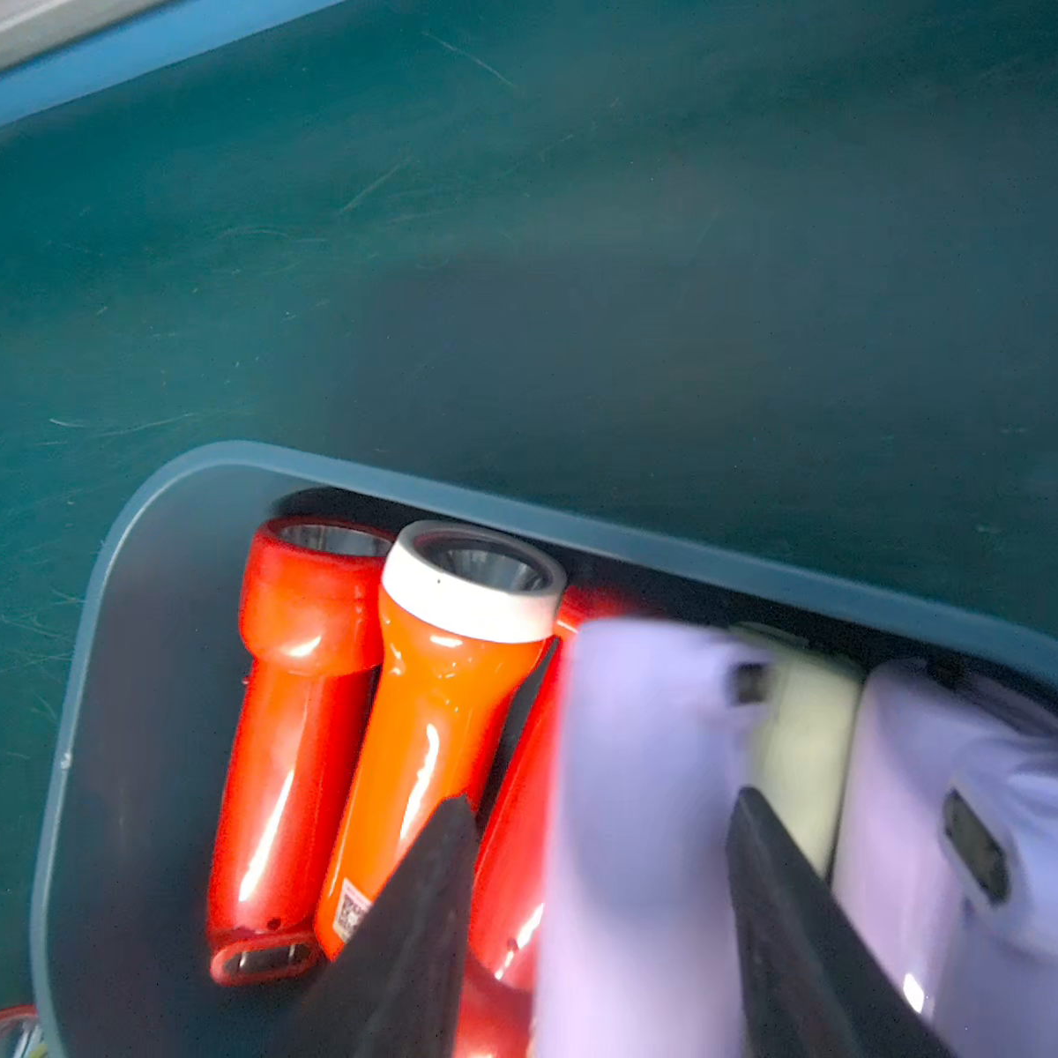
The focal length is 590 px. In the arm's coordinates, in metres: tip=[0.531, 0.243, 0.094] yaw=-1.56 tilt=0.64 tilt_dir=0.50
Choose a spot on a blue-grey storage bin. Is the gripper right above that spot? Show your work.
Blue-grey storage bin: at (128, 997)
Spot straight below the gripper: (611, 854)
Error right in the image ~ -0.138 m
Error up in the image ~ -0.064 m
Image right, in the arm's axes = (cos(yaw), sin(yaw)) = (cos(-1.56), sin(-1.56)) = (0.011, -1.000)
Image up, in the arm's axes = (-sin(yaw), cos(yaw)) = (1.000, 0.011)
Move = error right * image right + error up * image up = -0.138 * (0.011, -1.000) + (-0.064) * (1.000, 0.011) = (-0.066, 0.137) m
New position = tip + move = (0.531, 0.243) + (-0.066, 0.137) = (0.465, 0.380) m
Length of the move = sqrt((-0.066)**2 + 0.137**2) = 0.152 m
Lined up (within 0.02 m)? 0.152 >= 0.02, so no
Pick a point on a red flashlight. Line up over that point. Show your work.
Red flashlight: at (316, 560)
Spot straight below the gripper: (611, 854)
Error right in the image ~ -0.093 m
Error up in the image ~ 0.043 m
Image right, in the arm's axes = (cos(yaw), sin(yaw)) = (cos(-1.56), sin(-1.56)) = (0.011, -1.000)
Image up, in the arm's axes = (-sin(yaw), cos(yaw)) = (1.000, 0.011)
Move = error right * image right + error up * image up = -0.093 * (0.011, -1.000) + 0.043 * (1.000, 0.011) = (0.042, 0.093) m
New position = tip + move = (0.531, 0.243) + (0.042, 0.093) = (0.573, 0.336) m
Length of the move = sqrt(0.042**2 + 0.093**2) = 0.102 m
Already lined up (within 0.02 m)? 0.102 >= 0.02, so no
